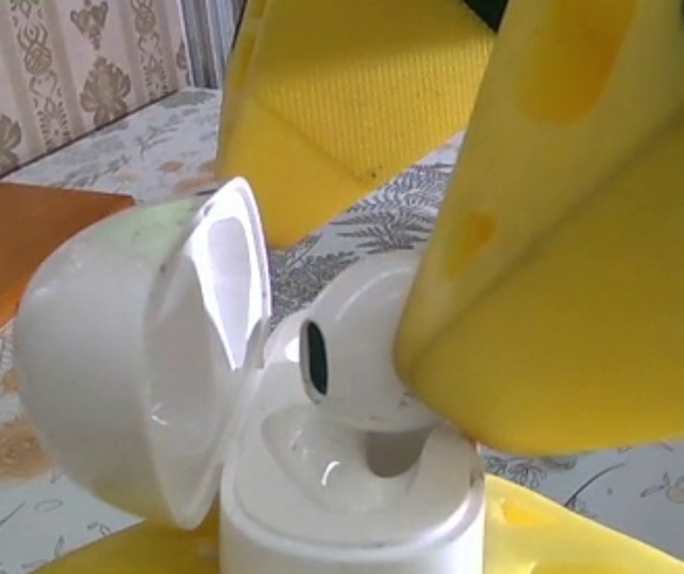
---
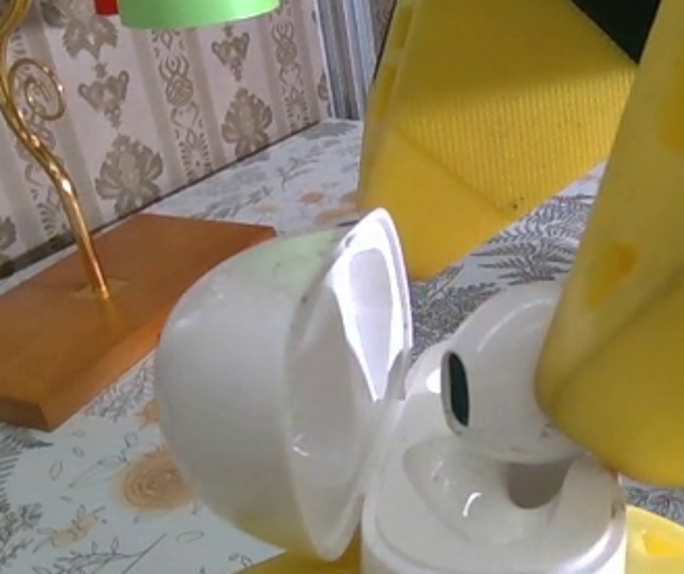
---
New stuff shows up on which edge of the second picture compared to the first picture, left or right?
left
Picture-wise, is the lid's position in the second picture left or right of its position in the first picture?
right
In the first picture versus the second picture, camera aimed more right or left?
right
